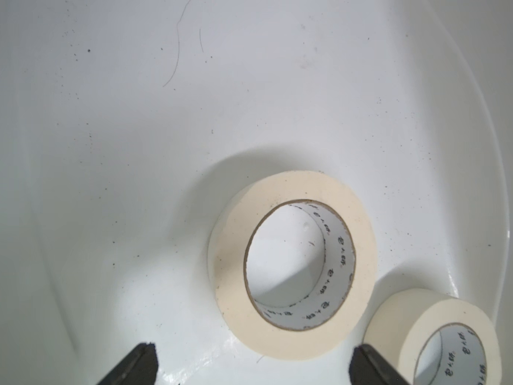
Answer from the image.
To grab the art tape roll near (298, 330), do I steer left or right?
right
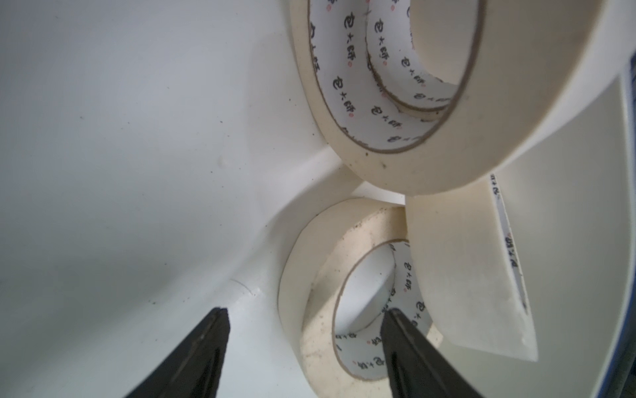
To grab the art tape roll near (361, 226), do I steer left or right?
right
